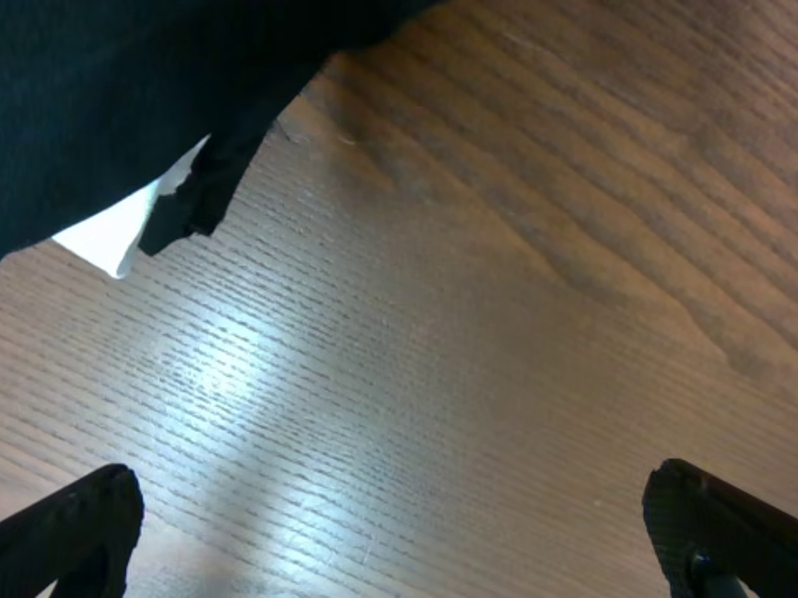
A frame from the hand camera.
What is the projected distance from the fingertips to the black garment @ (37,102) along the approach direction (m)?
0.034 meters.
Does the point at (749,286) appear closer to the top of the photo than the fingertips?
Yes.
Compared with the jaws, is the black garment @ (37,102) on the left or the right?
Left.
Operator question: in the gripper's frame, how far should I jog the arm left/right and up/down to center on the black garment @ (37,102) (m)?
Left by 0.066 meters and up by 0.062 meters.
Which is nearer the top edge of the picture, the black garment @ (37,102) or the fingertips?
The black garment @ (37,102).
